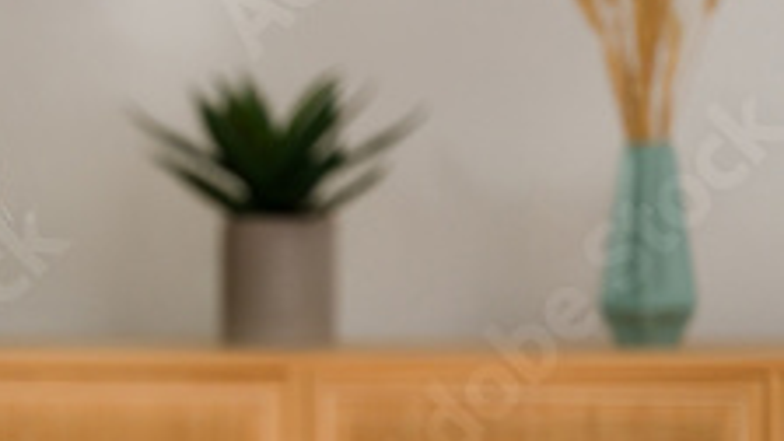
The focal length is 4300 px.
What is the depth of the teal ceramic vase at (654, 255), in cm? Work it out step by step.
Edge pixels: (648, 141), (647, 346)
Real size ≈ 27.0 cm
Apparent size = √((648 − 647)² + (346 − 141)²) = 205 px
Depth = focal length × real size / apparent size = 4300 × 27.0 / 205 = 566.3 cm
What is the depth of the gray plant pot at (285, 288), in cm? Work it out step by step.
Edge pixels: (278, 216), (278, 347)
Real size ≈ 17.8 cm
Apparent size = 347 − 216 = 131 px
Depth = focal length × real size / apparent size = 4300 × 17.8 / 131 = 584.3 cm
